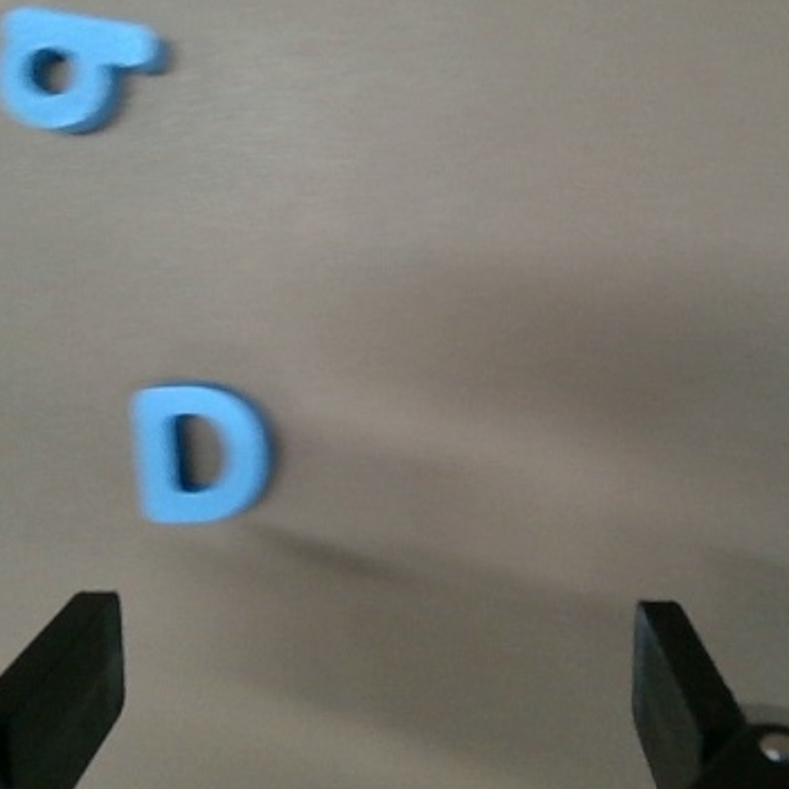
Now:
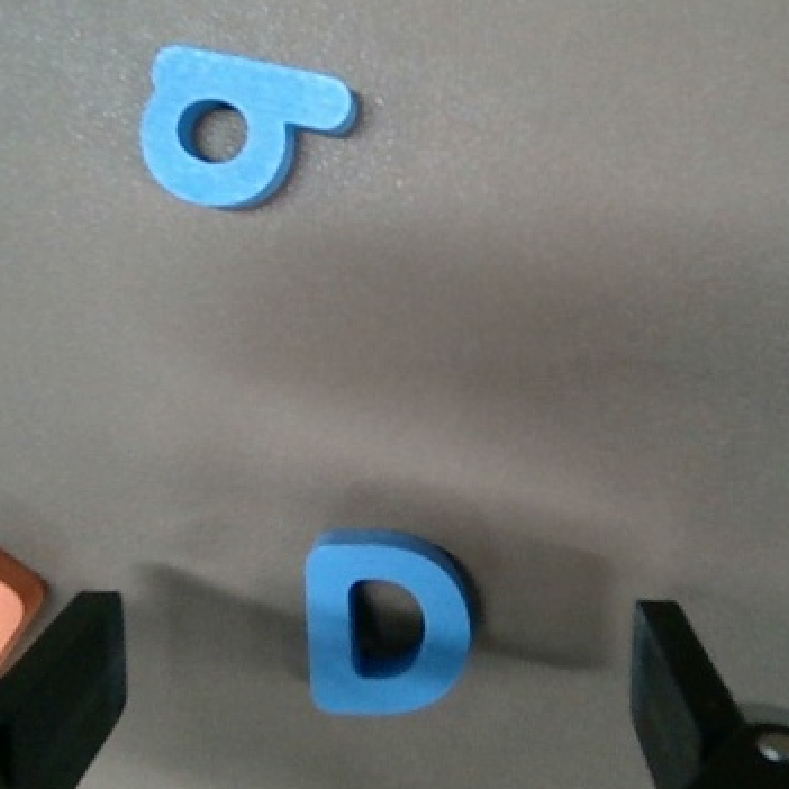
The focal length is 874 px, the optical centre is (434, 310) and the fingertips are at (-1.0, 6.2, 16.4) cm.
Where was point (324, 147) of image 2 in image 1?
[143, 82]
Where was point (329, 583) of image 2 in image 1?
[151, 416]
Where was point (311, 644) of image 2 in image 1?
[137, 462]
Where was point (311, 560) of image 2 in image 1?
[135, 398]
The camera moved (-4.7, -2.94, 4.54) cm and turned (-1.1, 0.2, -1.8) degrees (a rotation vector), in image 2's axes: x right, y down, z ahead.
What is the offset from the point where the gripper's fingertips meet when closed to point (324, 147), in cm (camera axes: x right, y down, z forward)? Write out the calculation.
Match in image 1: (143, 82)
Lens distortion: small
Corrected for the turn = (143, 82) rotated by (1.1, -0.2, 1.8) degrees = (146, 55)
Parallax in x = 146 - 324 = -178 px
Pixels from centre = 146 - 434 = -288 px
Depth = (focal length · move right - pixels from centre · move ahead) / parallax = (874 · (-4.7) - (-288) · 4.54) / (-178) = (-4107.8 - (-1307.52)) / (-178) = -2800.28 / (-178) = 15.7 cm
Right of the camera = (x - centre x) · depth / focal length = (324 - 434) · 15.7 / 874 = -2.0 cm
Down from the camera = (y - centre y) · depth / focal length = (147 - 310) · 15.7 / 874 = -2.9 cm
Offset = (right, down, depth) - fingertips = (-2.0, -2.9, 15.7) - (-1.0, 6.2, 16.4) = (-1.0, -9.1, -0.7) cm
Is that point where the fingertips would close? no
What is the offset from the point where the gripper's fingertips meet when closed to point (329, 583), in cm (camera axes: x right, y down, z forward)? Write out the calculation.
Match in image 1: (151, 416)
Lens distortion: small
Corrected for the turn = (151, 416) rotated by (1.1, -0.2, 1.8) degrees = (145, 390)
Parallax in y = 390 - 583 = -193 px
Pixels from centre = 390 - 310 = 80 px
Depth = (focal length · move down - pixels from centre · move ahead) / parallax = (874 · (-2.94) - 80 · 4.54) / (-193) = (-2569.56 - 363.2) / (-193) = -2932.76 / (-193) = 15.2 cm
Right of the camera = (x - centre x) · depth / focal length = (329 - 434) · 15.2 / 874 = -1.8 cm
Down from the camera = (y - centre y) · depth / focal length = (583 - 310) · 15.2 / 874 = 4.7 cm
Offset = (right, down, depth) - fingertips = (-1.8, 4.7, 15.2) - (-1.0, 6.2, 16.4) = (-0.8, -1.5, -1.2) cm
Is that point where the fingertips would close? maybe
